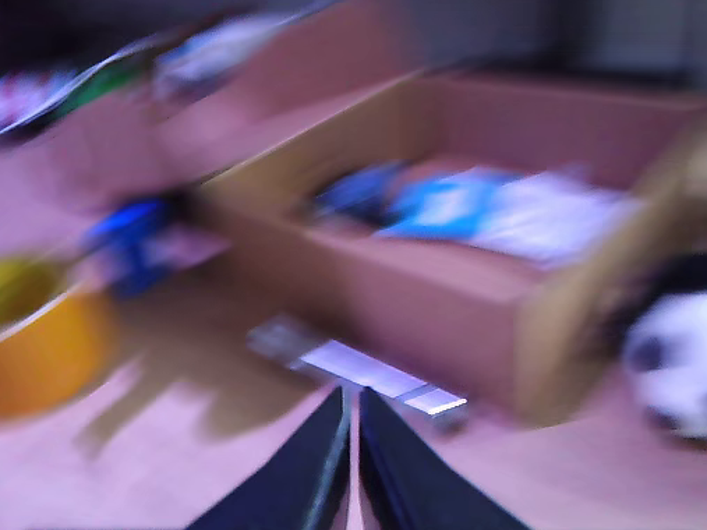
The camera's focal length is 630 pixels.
<question>I'd like the distance from the camera to pixel <109, 260>. Measure in cm.</question>
<answer>37.7 centimeters.</answer>
<question>I'd like the distance from the camera to pixel <476, 63>. Measure in cm.</question>
<answer>64.4 centimeters.</answer>
<question>I'd like the distance from the camera to pixel <251, 352>. Measure in cm.</question>
<answer>33.2 centimeters.</answer>
<question>I'd like the distance from the camera to pixel <311, 349>. Measure in cm.</question>
<answer>30.5 centimeters.</answer>
<question>I'd like the distance from the camera to pixel <391, 78>. Measure in cm.</question>
<answer>47.7 centimeters.</answer>
